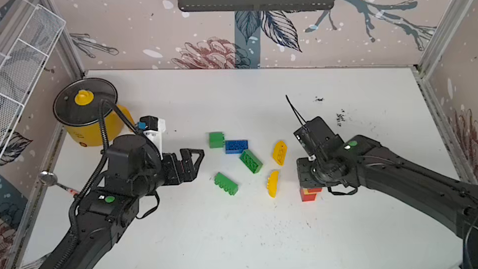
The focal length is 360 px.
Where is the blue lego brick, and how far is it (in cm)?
(232, 146), 101.5 cm
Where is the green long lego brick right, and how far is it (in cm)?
(251, 162), 97.9 cm
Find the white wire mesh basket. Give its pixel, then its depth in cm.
(41, 32), 108.1 cm
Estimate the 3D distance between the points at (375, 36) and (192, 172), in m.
0.80
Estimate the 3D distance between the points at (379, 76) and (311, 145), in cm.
64.4
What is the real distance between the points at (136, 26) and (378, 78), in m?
0.81
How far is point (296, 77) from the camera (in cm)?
125.1
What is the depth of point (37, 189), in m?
1.01
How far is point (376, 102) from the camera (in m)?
1.16
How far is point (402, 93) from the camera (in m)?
1.19
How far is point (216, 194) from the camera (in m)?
0.95
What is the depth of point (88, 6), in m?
1.09
